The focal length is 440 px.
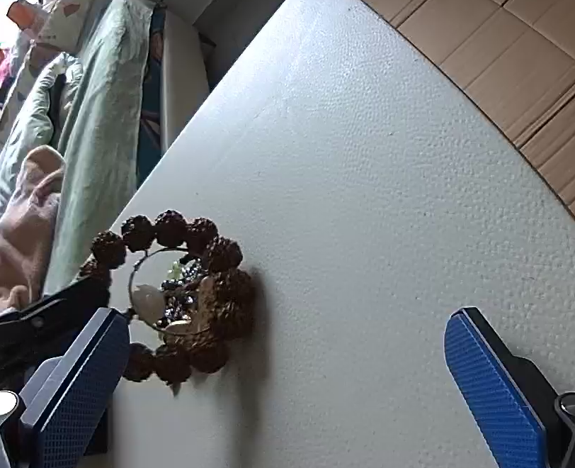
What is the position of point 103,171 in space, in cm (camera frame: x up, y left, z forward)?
(9.5, 29.5, 65.2)

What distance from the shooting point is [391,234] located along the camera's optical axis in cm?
14.8

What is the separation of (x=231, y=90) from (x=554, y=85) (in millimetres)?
507

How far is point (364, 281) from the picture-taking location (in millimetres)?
152

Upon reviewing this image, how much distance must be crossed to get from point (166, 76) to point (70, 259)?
699 millimetres

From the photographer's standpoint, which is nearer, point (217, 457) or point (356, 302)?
point (356, 302)

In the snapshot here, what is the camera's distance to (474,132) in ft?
0.431

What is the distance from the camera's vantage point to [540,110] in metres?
0.538

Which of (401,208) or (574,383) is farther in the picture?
(401,208)

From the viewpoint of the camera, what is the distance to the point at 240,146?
253 mm

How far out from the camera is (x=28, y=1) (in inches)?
56.15

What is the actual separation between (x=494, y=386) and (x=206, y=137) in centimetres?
25.4

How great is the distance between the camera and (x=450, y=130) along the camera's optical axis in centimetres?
14.0

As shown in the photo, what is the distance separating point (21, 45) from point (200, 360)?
8.010 feet

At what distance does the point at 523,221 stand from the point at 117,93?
89.1 cm

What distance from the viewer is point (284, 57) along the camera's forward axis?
0.249 metres

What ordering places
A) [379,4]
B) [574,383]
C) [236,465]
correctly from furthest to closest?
[379,4], [236,465], [574,383]

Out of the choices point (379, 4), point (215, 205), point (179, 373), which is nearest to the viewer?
point (179, 373)

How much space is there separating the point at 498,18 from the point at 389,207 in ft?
2.266

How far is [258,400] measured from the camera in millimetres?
173

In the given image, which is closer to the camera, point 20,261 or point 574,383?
point 574,383

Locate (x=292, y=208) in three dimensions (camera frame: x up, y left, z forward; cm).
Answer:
(1.2, -0.2, 19.6)

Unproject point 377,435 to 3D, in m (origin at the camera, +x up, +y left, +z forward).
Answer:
(-0.064, -0.028, 0.125)
